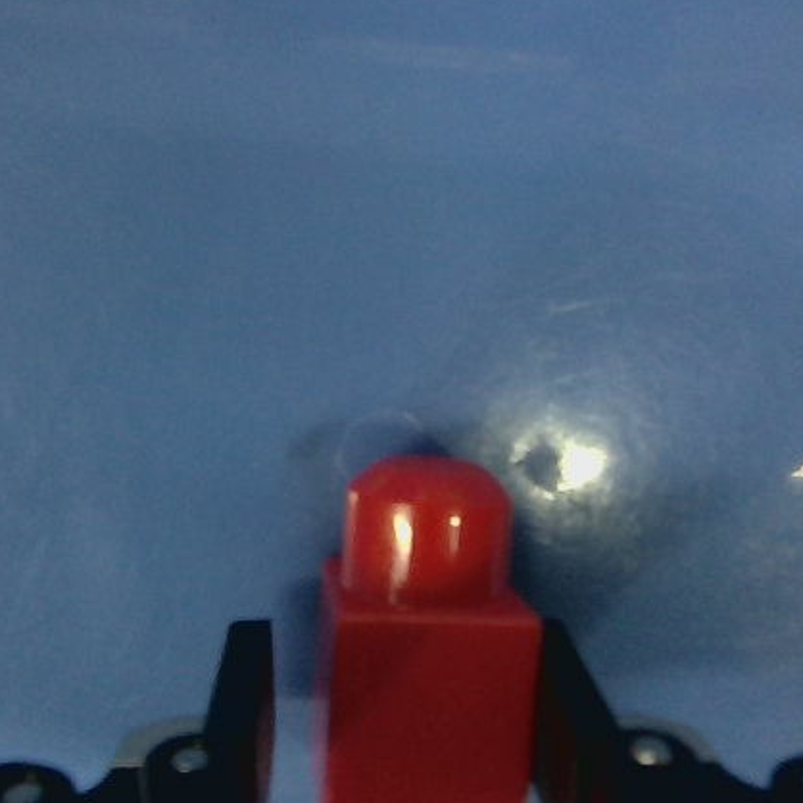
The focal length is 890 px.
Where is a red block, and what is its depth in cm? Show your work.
Location: (431, 654)
Opposite edges: (327, 630), (540, 630)
Apparent span = 540 - 327 = 213 px
True span ≈ 3.2 cm
Depth = focal length · true span / apparent span = 890 · 3.2 / 213 = 13.4 cm
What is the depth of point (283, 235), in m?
0.159
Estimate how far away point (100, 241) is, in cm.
15.6
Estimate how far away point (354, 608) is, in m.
0.137
